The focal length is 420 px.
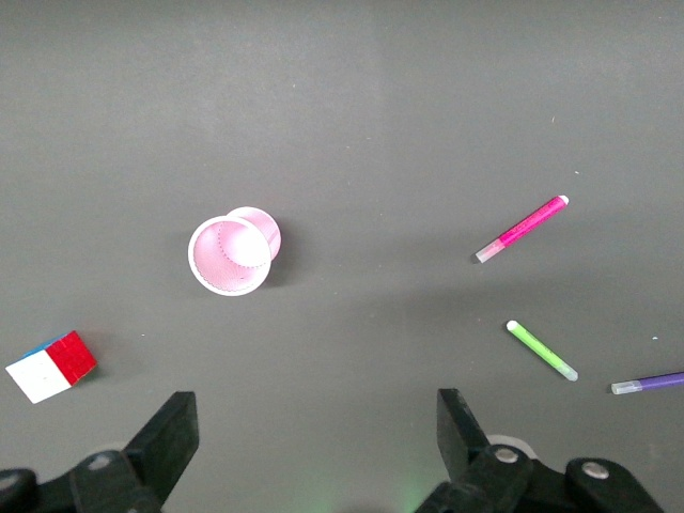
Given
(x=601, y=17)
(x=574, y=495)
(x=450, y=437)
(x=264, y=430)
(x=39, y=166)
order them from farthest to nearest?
(x=264, y=430), (x=39, y=166), (x=601, y=17), (x=450, y=437), (x=574, y=495)

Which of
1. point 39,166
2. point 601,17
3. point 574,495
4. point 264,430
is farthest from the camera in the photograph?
point 264,430

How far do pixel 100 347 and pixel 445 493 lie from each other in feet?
2.058

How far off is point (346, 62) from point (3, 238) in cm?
50.2

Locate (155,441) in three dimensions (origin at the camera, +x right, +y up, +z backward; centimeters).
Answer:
(-5.4, -5.2, -11.8)

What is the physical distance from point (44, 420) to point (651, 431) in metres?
0.917

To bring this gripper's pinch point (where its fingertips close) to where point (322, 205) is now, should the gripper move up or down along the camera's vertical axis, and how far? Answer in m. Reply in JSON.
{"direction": "up", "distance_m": 0.133}

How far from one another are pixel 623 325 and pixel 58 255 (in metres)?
0.783

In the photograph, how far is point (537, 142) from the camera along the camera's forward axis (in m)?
0.513

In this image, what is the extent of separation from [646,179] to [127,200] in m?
0.666

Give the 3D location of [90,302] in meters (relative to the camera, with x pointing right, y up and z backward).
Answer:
(-0.353, -0.058, -0.568)

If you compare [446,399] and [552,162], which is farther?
[552,162]

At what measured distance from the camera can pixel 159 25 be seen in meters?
0.477

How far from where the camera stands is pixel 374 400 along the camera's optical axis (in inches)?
23.92

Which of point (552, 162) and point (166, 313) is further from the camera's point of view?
point (166, 313)

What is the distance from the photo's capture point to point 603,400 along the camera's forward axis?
60.8 centimetres

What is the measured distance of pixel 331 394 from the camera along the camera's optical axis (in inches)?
23.82

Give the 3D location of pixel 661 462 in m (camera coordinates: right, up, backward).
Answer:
(0.487, -0.311, -0.635)

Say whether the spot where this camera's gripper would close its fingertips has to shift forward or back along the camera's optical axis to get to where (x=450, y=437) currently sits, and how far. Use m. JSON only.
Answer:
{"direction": "back", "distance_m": 0.031}

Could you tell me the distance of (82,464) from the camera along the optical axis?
0.345ft

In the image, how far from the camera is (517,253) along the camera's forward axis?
55.0 centimetres

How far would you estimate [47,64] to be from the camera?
489 millimetres

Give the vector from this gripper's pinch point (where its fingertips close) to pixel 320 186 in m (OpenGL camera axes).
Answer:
(-0.022, 0.157, -0.362)

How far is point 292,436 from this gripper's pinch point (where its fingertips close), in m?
0.508

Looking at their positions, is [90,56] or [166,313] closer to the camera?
[90,56]

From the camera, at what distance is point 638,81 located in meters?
0.495

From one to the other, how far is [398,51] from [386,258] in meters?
0.251
